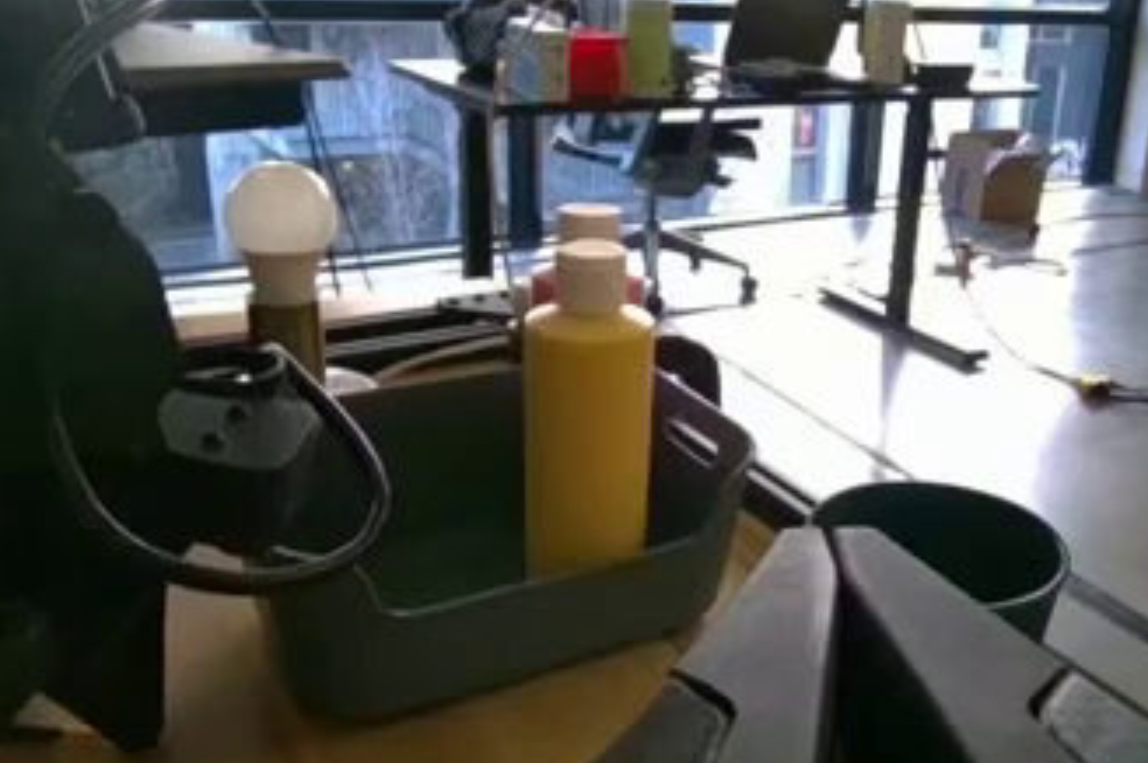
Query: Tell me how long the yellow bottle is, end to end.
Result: Roughly 5.1 inches
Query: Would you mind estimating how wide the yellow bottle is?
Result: Roughly 1.8 inches
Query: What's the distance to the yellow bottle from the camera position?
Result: Roughly 16.6 inches
